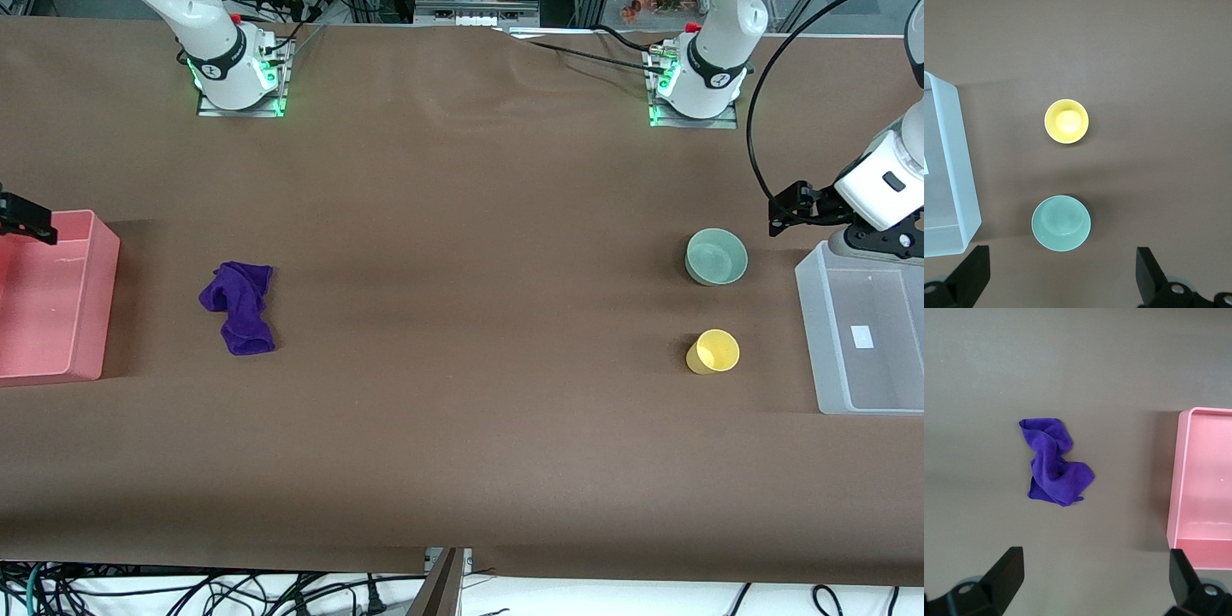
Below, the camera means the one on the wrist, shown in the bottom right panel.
Before grasping the cloth at pixel (1055, 470), what lateral and vertical alignment move is needed, in cm?
Left by 11.1 cm and up by 0.3 cm.
What's the spacing between the jaw tips and the pink bin at pixel (1178, 501), in cm?
34.1 cm.
if the hand moves 20 cm straight ahead, does it still fall short of the cloth at pixel (1055, 470)
Yes.
